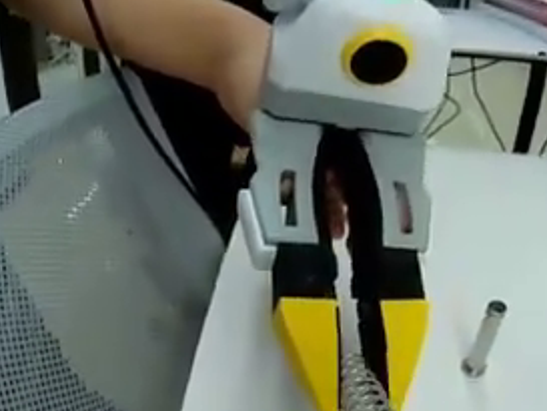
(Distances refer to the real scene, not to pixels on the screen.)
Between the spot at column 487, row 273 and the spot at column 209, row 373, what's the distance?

23.2 centimetres.

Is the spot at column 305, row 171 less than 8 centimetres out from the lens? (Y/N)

N.

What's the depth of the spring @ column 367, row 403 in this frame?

12.4 centimetres.

